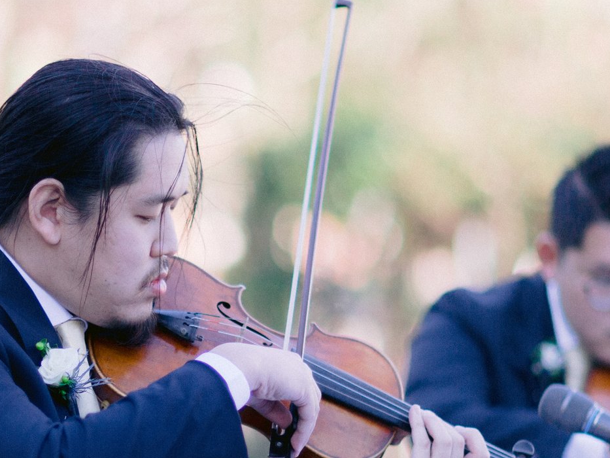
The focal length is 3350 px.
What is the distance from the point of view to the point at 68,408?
4480mm

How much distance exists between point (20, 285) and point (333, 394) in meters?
0.68

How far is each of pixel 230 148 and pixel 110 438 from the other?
17987mm

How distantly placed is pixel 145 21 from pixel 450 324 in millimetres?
15454

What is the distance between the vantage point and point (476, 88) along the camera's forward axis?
22.0m

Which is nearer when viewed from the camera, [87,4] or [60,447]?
[60,447]

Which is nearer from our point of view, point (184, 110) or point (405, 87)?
point (184, 110)

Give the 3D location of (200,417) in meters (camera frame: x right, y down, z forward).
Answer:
(-0.13, 0.23, 4.11)

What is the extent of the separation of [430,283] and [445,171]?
2483 mm

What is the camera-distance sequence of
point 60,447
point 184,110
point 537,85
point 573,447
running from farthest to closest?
point 537,85 > point 573,447 > point 184,110 > point 60,447

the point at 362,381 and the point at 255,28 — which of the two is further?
the point at 255,28

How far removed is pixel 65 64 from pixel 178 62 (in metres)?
17.3

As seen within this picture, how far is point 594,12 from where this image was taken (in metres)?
21.5

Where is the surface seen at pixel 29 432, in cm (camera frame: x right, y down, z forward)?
(-33, 24, 394)

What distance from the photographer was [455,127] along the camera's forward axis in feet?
73.0

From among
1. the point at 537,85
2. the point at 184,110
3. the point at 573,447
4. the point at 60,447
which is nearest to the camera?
the point at 60,447

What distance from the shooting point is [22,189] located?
14.8 feet

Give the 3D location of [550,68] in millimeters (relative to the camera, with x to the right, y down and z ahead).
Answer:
(1571, -1025, 21631)

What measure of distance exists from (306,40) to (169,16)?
1.23 m

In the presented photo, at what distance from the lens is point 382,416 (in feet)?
16.4

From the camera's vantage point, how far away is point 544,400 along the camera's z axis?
16.9 ft

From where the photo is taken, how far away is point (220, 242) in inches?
981

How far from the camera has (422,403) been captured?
6191 millimetres
